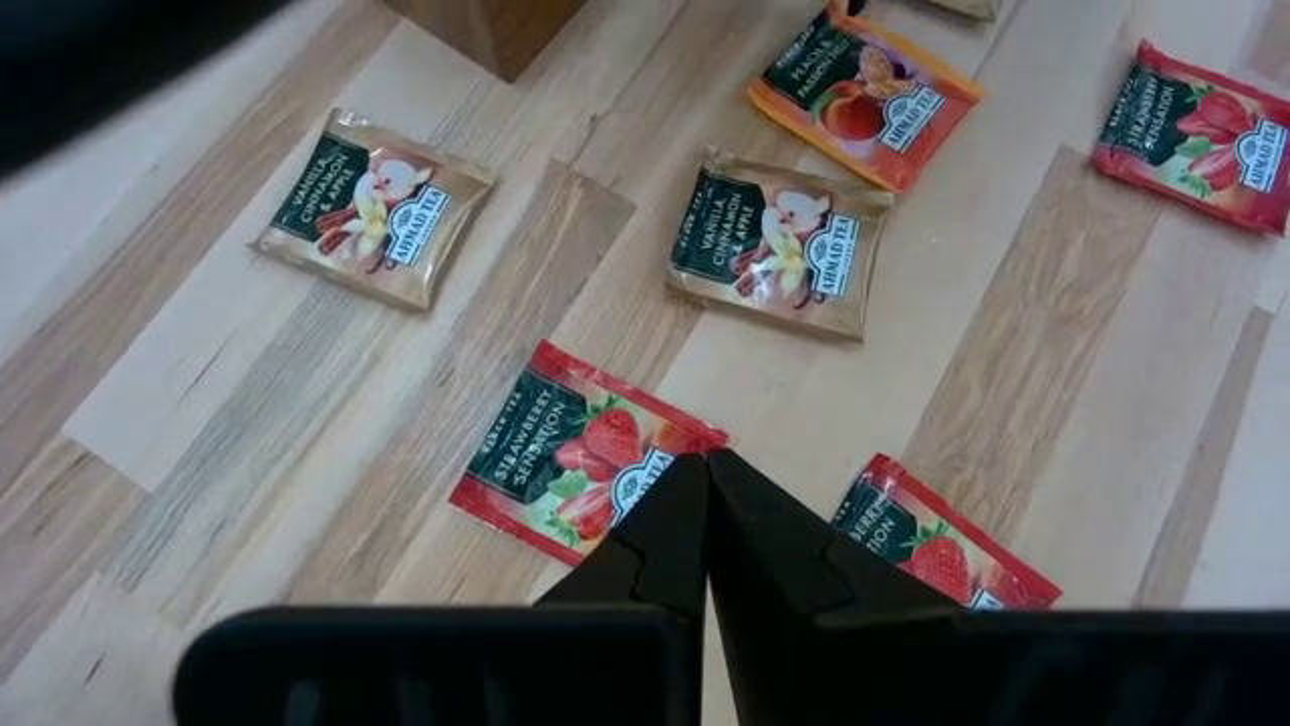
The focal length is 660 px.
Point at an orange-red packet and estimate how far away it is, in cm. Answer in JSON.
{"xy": [857, 89], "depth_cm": 26.3}
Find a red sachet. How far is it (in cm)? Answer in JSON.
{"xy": [1194, 134], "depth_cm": 25.9}
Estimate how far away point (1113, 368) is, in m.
0.24
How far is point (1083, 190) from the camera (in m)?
0.26
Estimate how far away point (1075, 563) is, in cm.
22.5
